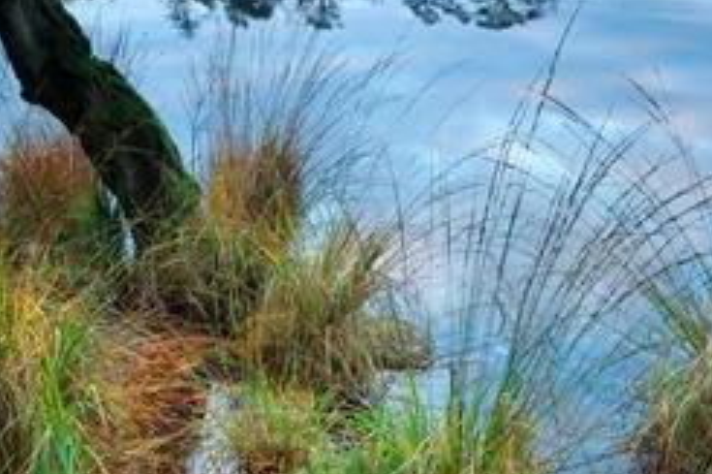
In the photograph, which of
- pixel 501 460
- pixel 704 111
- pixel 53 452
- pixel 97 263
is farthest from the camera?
pixel 704 111

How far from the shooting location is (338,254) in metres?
4.38

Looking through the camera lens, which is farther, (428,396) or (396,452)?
(428,396)

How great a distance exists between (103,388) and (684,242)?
256 centimetres

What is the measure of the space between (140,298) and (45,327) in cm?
126

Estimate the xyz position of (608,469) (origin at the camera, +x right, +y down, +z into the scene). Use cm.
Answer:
(97, 89, 328)

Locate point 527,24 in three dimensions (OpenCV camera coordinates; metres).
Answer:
(3.15, -3.88, 15.97)

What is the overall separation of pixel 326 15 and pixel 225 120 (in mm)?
12371

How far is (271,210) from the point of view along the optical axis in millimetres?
5147

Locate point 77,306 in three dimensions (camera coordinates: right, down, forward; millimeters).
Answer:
(-1088, 279, 3780)

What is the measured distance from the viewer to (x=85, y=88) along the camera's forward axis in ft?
15.9

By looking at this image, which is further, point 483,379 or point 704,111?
point 704,111

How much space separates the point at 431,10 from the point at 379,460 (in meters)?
17.0

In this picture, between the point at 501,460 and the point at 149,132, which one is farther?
the point at 149,132

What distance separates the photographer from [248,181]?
5.18 meters

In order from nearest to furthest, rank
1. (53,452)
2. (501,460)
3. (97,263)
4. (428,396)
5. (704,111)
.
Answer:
(501,460) < (53,452) < (428,396) < (97,263) < (704,111)

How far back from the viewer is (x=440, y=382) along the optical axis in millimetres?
4068

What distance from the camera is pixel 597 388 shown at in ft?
11.6

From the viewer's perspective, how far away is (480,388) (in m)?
2.71

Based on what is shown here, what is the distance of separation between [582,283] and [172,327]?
7.54 ft

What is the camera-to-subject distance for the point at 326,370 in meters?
3.90

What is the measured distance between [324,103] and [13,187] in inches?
77.7

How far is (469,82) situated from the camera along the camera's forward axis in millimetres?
10875
